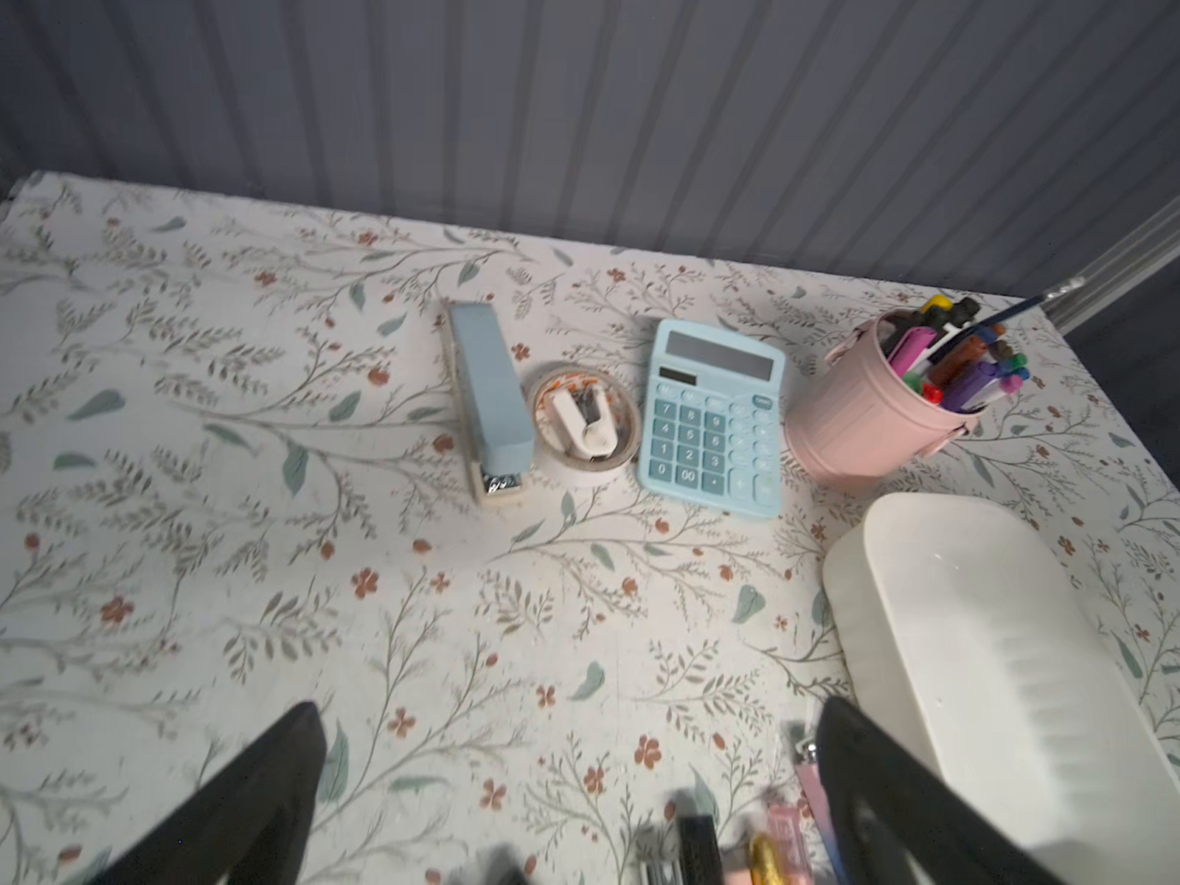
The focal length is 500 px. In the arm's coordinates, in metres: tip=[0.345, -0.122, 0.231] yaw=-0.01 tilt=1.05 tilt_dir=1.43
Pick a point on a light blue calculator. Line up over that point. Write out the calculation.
Light blue calculator: pixel (716, 376)
Going straight down, the gripper lands at: (473, 761)
Error right in the picture ~ 0.175 m
Error up in the picture ~ 0.263 m
Picture right, in the arm's axes = (cos(yaw), sin(yaw)) = (cos(-0.01), sin(-0.01)) = (1.000, -0.010)
Picture up, in the arm's axes = (-sin(yaw), cos(yaw)) = (0.010, 1.000)
Move = error right * picture right + error up * picture up = 0.175 * (1.000, -0.010) + 0.263 * (0.010, 1.000) = (0.178, 0.261) m
Goal = tip + move = (0.345, -0.122) + (0.178, 0.261) = (0.523, 0.139) m
Length of the move = sqrt(0.178**2 + 0.261**2) = 0.316 m
Lined up before the move (within 0.02 m)? 0.316 >= 0.02, so no
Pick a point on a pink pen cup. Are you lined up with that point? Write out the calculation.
Pink pen cup: pixel (858, 425)
Going straight down, the gripper lands at: (473, 761)
Error right in the picture ~ 0.263 m
Error up in the picture ~ 0.205 m
Picture right, in the arm's axes = (cos(yaw), sin(yaw)) = (cos(-0.01), sin(-0.01)) = (1.000, -0.010)
Picture up, in the arm's axes = (-sin(yaw), cos(yaw)) = (0.010, 1.000)
Move = error right * picture right + error up * picture up = 0.263 * (1.000, -0.010) + 0.205 * (0.010, 1.000) = (0.265, 0.202) m
Goal = tip + move = (0.345, -0.122) + (0.265, 0.202) = (0.610, 0.080) m
Length of the move = sqrt(0.265**2 + 0.202**2) = 0.333 m
Lined up (within 0.02 m)? 0.333 >= 0.02, so no
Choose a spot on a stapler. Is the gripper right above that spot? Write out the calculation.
Stapler: pixel (485, 376)
Going straight down, the gripper lands at: (473, 761)
Error right in the picture ~ -0.017 m, ignoring height (the point only appears right of the landing spot because of the viewpoint)
Error up in the picture ~ 0.205 m
Picture right, in the arm's axes = (cos(yaw), sin(yaw)) = (cos(-0.01), sin(-0.01)) = (1.000, -0.010)
Picture up, in the arm's axes = (-sin(yaw), cos(yaw)) = (0.010, 1.000)
Move = error right * picture right + error up * picture up = -0.017 * (1.000, -0.010) + 0.205 * (0.010, 1.000) = (-0.015, 0.205) m
Goal = tip + move = (0.345, -0.122) + (-0.015, 0.205) = (0.330, 0.083) m
Length of the move = sqrt((-0.015)**2 + 0.205**2) = 0.206 m
Lined up (within 0.02 m)? 0.206 >= 0.02, so no
